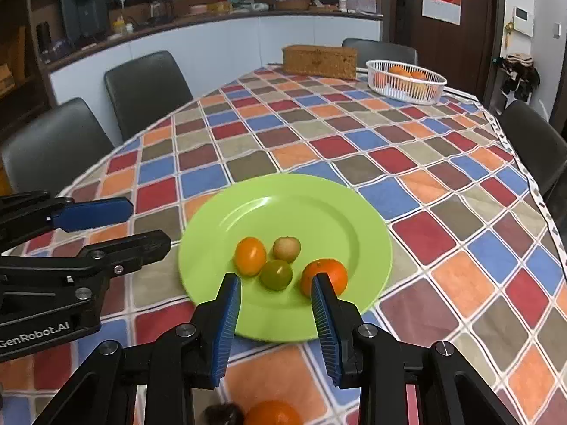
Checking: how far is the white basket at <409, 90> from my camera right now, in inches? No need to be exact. 25
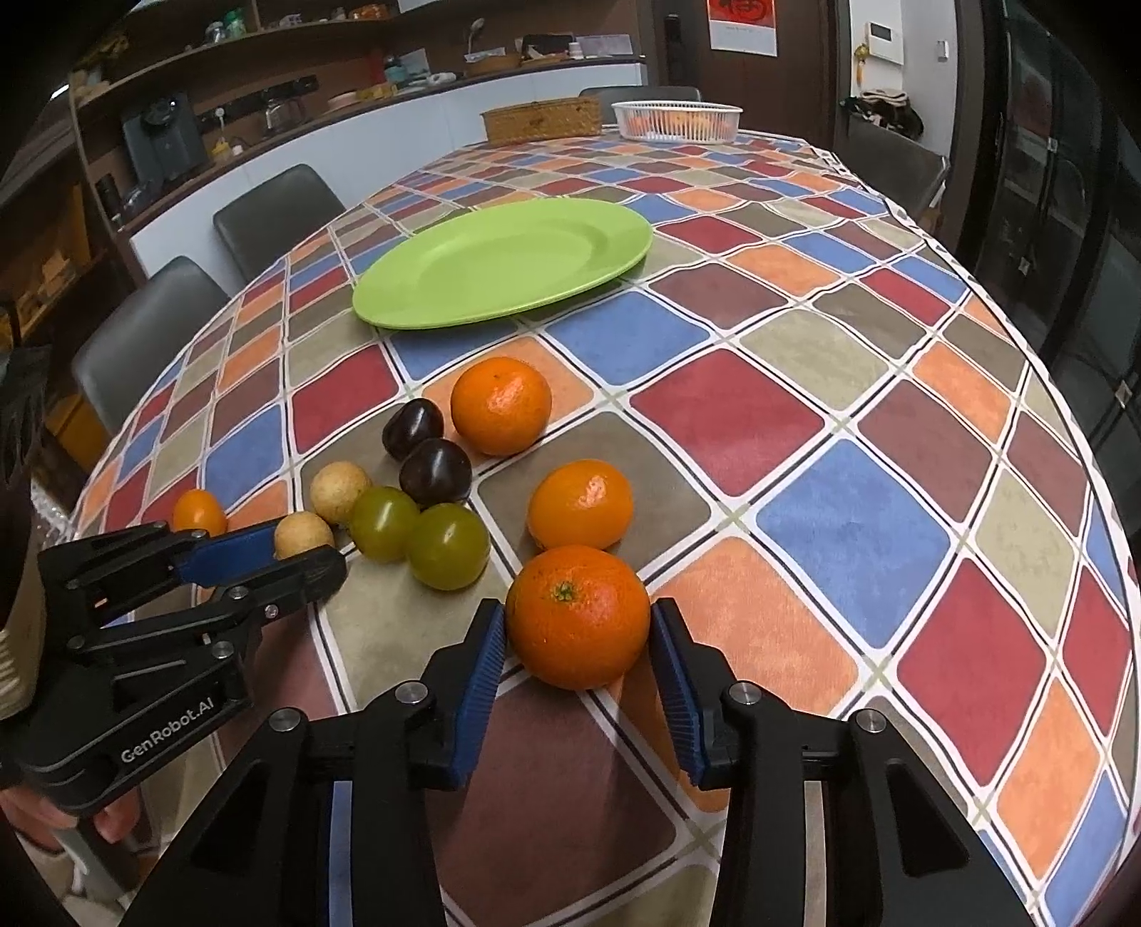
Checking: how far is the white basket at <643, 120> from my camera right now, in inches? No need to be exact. 24
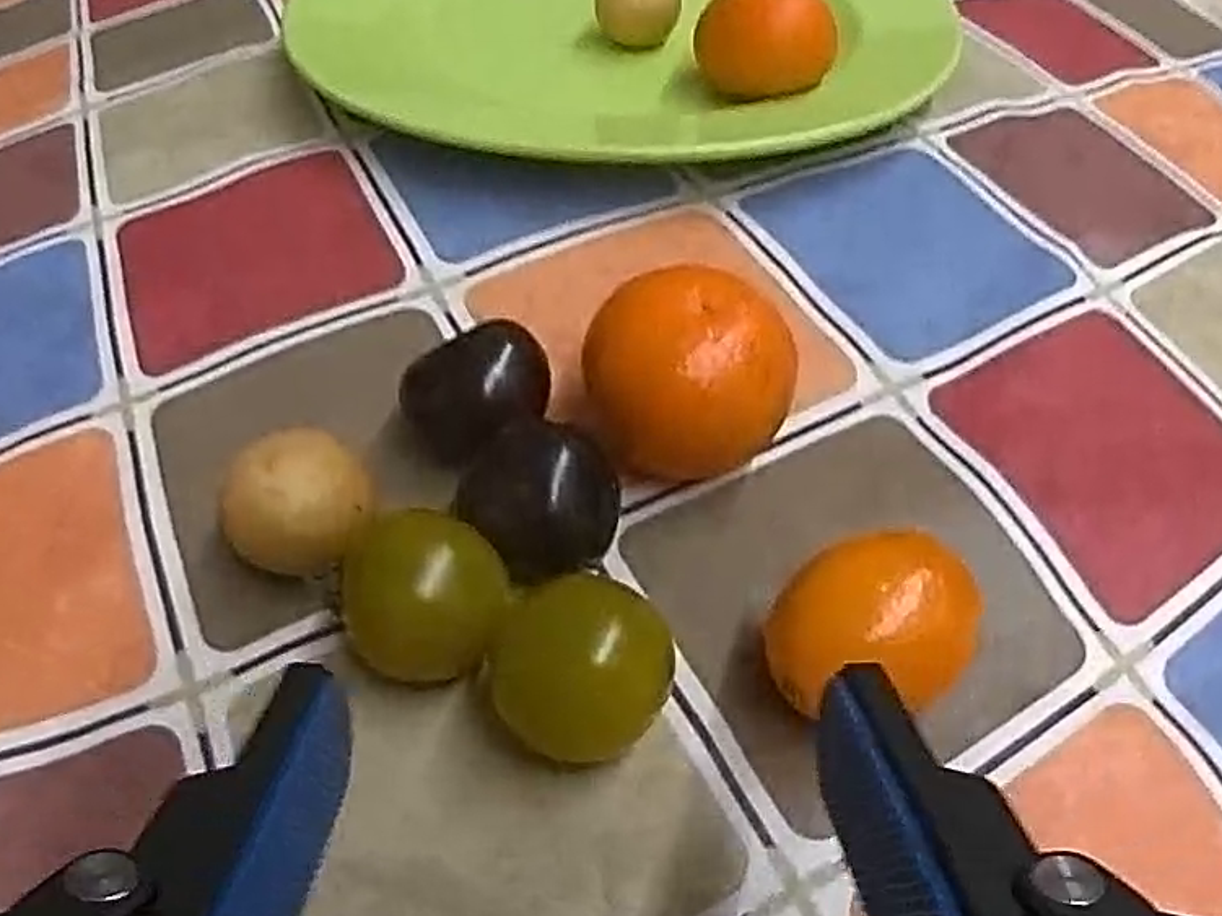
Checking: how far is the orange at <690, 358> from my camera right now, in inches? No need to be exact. 7
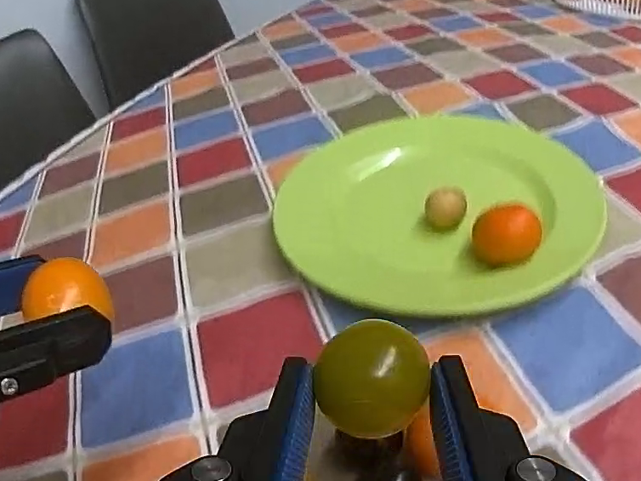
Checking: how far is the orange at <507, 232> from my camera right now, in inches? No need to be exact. 11
